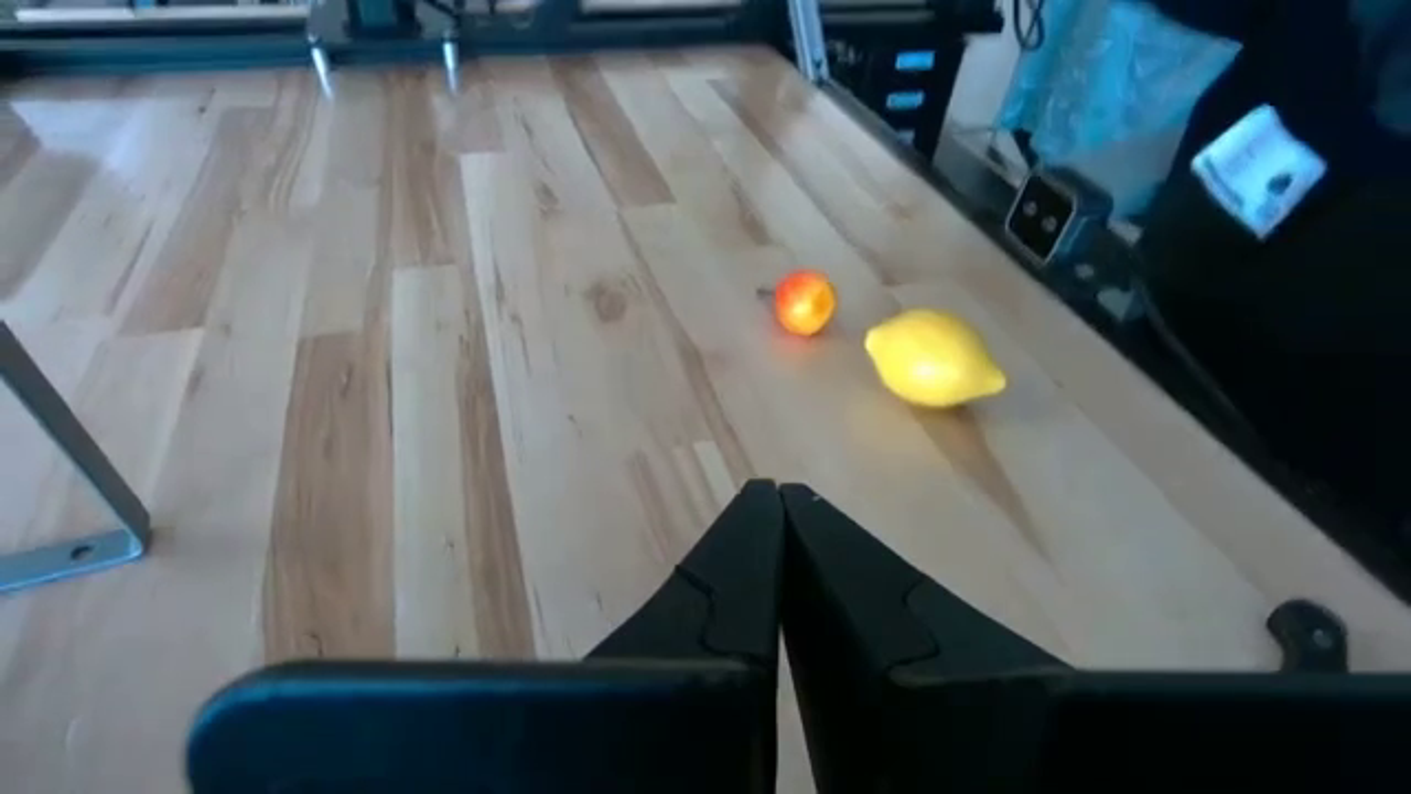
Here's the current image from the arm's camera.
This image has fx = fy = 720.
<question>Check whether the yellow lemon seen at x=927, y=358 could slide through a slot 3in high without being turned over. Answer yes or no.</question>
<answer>yes</answer>
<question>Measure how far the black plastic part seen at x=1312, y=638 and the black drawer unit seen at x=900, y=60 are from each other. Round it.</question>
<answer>Close to 28in.</answer>
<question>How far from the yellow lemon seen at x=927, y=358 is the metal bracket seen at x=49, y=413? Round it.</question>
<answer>I get 12in.</answer>
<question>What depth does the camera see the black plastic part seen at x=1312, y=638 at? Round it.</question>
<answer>I'd estimate 10in.</answer>
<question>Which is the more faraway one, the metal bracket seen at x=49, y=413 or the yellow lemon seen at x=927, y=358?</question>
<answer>The yellow lemon, I'd say.</answer>
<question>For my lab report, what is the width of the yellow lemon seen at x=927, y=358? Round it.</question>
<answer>2in, roughly.</answer>
